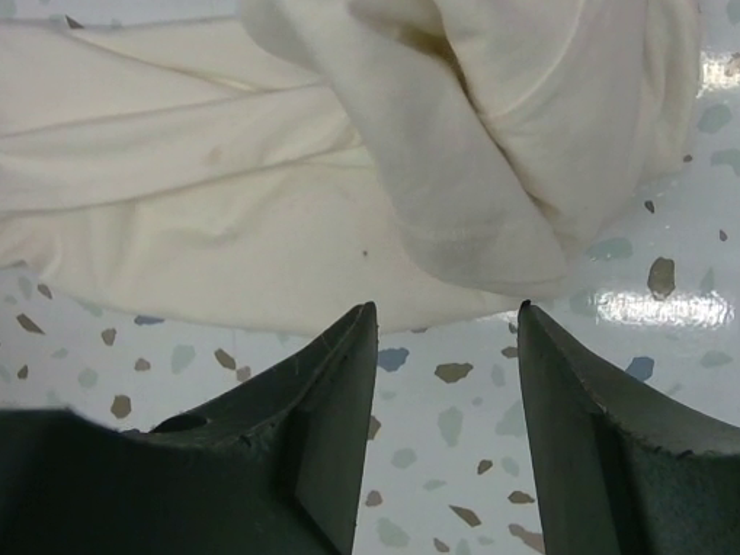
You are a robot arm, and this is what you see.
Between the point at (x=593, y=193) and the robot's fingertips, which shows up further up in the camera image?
The point at (x=593, y=193).
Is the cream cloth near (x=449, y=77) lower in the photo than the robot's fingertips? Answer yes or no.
No.
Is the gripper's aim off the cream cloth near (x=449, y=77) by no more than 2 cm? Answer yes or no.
No.
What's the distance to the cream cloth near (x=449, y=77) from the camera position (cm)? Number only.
16
